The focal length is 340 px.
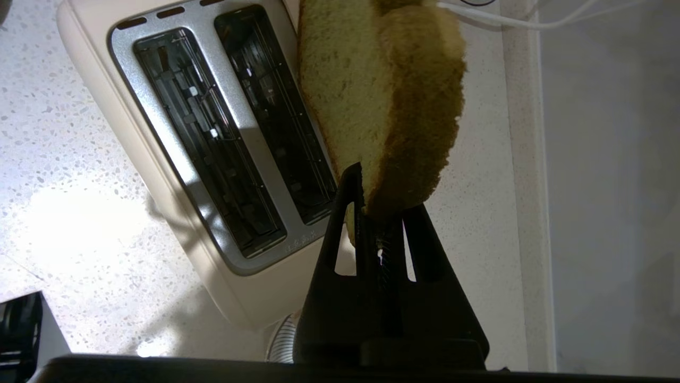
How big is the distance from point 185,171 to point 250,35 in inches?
3.10

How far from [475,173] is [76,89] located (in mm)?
484

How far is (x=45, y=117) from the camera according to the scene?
277mm

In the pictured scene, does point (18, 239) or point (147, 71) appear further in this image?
point (18, 239)

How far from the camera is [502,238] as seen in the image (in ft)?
1.819

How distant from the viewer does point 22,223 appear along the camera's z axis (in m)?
0.279

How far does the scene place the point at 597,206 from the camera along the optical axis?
1.536 ft

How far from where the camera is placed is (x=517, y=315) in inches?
23.44

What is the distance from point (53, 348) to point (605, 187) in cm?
64.2

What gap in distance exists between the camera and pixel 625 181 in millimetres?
430

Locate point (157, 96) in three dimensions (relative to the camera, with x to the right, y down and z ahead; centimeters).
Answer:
(-8.9, -4.7, 16.7)

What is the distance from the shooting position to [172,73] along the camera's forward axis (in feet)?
0.554

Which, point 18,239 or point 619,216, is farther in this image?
point 619,216

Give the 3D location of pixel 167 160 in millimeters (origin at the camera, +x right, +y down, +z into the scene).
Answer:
(-87, -16, 171)

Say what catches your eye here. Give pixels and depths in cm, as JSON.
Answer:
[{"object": "toaster", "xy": [212, 149], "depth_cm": 18.0}]

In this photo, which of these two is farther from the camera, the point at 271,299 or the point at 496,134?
the point at 496,134

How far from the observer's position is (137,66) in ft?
0.530
